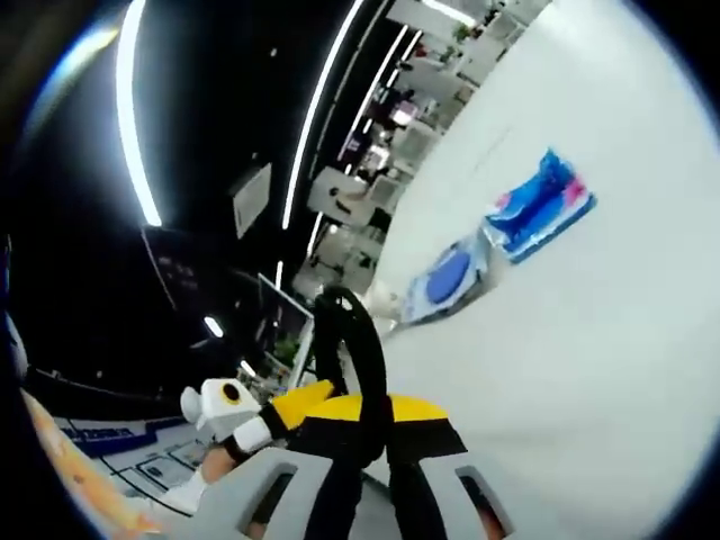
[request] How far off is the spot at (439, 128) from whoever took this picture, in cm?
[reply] 228.5
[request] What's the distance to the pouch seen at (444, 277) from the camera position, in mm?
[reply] 367
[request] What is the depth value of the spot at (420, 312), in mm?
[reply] 403
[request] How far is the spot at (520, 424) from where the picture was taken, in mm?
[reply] 139
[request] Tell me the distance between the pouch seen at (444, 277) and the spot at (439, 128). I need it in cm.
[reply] 269.2
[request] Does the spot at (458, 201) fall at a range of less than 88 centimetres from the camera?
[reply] Yes.
